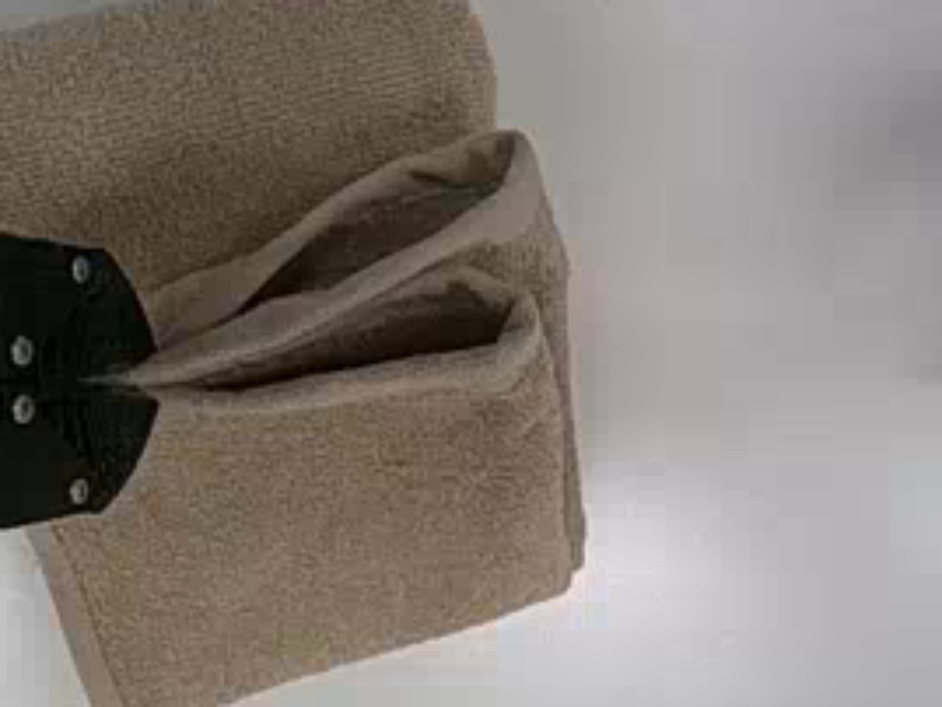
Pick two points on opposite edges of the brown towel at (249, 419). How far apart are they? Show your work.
Real size ≈ 22.5 cm
Opposite edges: (114, 9), (331, 668)
Size in pixels = sqrt((331 - 114)^2 + (668 - 9)^2) = 694 px
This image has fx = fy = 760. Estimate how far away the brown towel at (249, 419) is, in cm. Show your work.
Distance from the camera = focal length * real size / size in pixels = 760 * 22.5 / 694 = 24.6 cm
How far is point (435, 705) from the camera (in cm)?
34.0
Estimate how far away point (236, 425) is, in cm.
22.5
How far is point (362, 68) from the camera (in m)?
0.228
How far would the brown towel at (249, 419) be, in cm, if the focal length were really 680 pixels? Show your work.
Distance from the camera = focal length * real size / size in pixels = 680 * 22.5 / 694 = 22.0 cm
